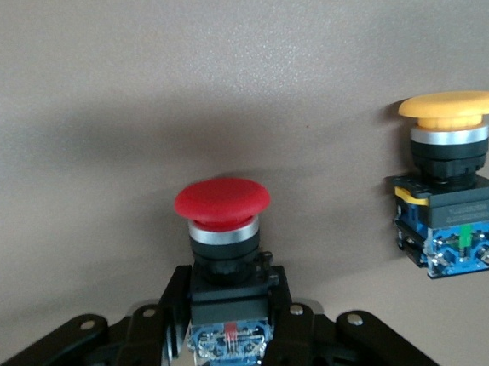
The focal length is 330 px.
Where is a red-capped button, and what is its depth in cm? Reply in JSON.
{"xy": [221, 203], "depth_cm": 12.3}
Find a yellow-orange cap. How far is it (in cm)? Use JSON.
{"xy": [455, 110], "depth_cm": 12.5}
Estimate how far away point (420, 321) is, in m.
0.177
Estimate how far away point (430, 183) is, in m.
0.140
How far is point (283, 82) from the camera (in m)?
0.147
